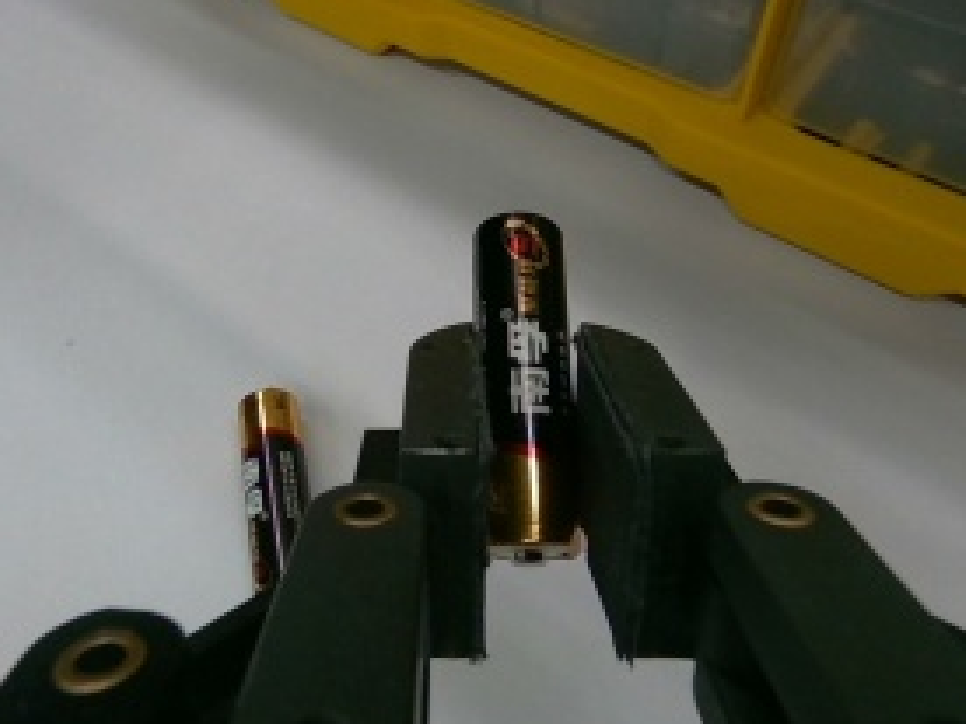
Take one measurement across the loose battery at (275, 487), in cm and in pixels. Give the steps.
Physical size ≈ 1.2 cm
Edge pixels: (248, 490), (307, 484)
Apparent size = √((307 - 248)² + (490 - 484)²) = 59 px
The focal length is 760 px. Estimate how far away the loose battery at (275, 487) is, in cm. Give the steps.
Depth = focal length · physical size / apparent size = 760 · 1.2 / 59 = 15.5 cm
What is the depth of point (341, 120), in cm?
25.4
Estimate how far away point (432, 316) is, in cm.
20.1
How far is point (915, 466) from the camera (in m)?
0.168
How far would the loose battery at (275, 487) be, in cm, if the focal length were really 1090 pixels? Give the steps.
Depth = focal length · physical size / apparent size = 1090 · 1.2 / 59 = 22.2 cm
